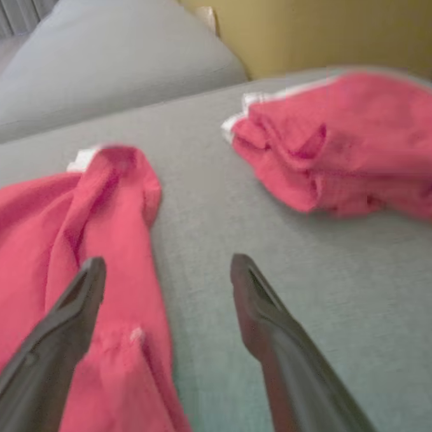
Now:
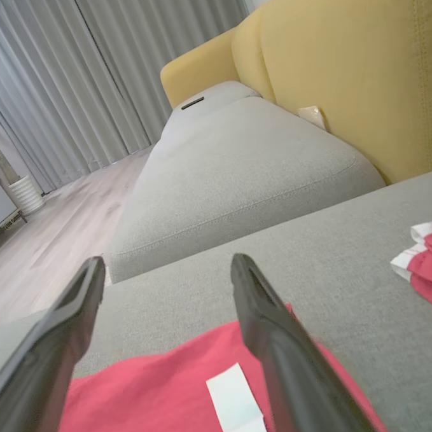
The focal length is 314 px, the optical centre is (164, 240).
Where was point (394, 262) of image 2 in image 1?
[223, 126]
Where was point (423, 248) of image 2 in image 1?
[246, 113]
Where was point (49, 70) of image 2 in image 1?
out of view
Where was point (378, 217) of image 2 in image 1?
[228, 101]
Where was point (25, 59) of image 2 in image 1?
out of view
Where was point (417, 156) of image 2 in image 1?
[278, 66]
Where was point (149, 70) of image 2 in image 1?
out of view
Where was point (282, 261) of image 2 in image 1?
[140, 128]
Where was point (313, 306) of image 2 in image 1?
[155, 160]
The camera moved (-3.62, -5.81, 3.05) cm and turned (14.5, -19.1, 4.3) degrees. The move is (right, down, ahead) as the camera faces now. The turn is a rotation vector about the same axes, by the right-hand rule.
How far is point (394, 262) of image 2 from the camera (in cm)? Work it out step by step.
Match in image 1: (223, 126)
Lens distortion: small
Without the rotation = (223, 126) rotated by (-14.5, 19.1, -4.3) degrees = (329, 194)
Disparity in y = 194 - 262 = -68 px
Pixels from centre = 194 - 240 = -46 px
Depth = (focal length · move down - pixels from centre · move ahead) / disparity = (314 · (-5.81) - (-46) · 3.05) / (-68) = (-1824.34 - (-140.3)) / (-68) = -1684.04 / (-68) = 24.8 cm
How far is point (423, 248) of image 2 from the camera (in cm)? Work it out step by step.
Match in image 1: (246, 113)
Lens distortion: too large to triangulate
Depth by eye ≈ 23.4 cm
